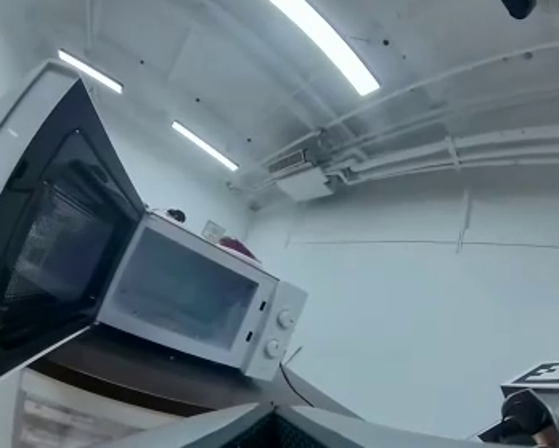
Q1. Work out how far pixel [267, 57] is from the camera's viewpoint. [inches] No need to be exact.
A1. 104 in

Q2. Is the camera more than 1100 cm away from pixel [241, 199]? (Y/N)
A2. N

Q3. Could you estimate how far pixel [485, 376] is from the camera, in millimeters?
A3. 1128 mm

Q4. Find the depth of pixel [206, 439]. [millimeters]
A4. 57 mm

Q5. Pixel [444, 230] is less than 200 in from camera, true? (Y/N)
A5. Y

